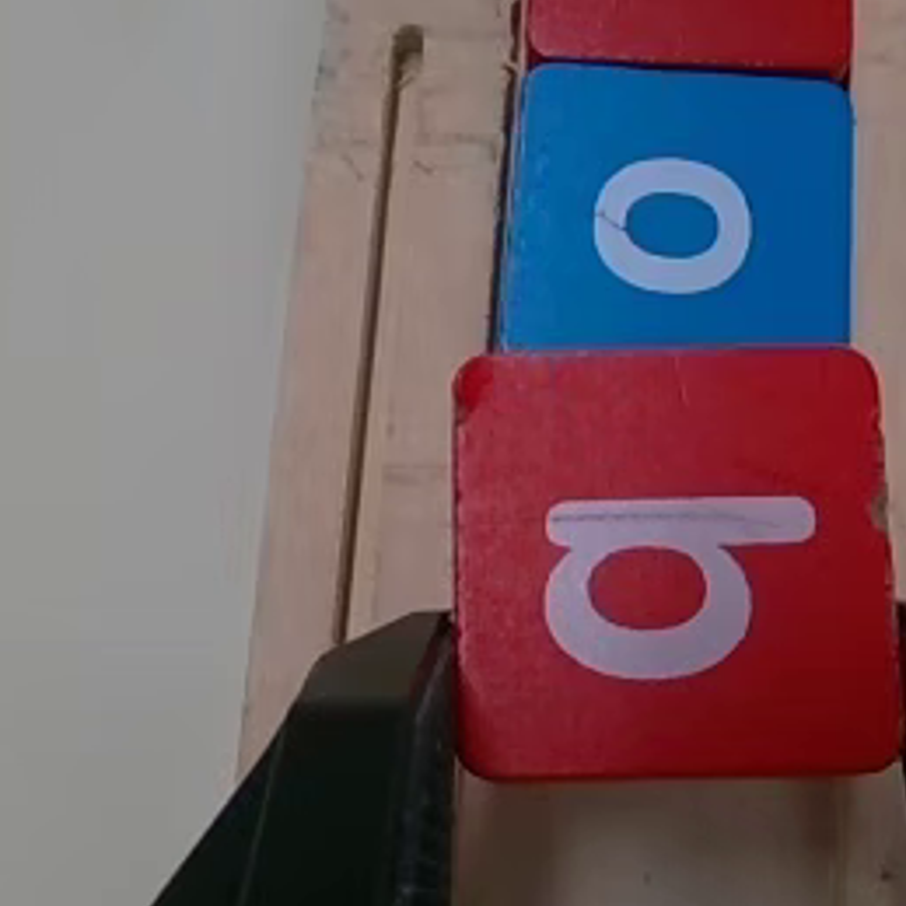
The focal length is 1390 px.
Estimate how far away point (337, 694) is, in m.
0.084
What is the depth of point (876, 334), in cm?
13.6
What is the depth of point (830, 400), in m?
0.098
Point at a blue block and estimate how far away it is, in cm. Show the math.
Pixel: (676, 194)
Opposite edges: (512, 206), (851, 206)
Span in the image = 851 - 512 = 339 px
Real span ≈ 3.1 cm
Depth = focal length · real span / span in the image = 1390 · 3.1 / 339 = 12.7 cm
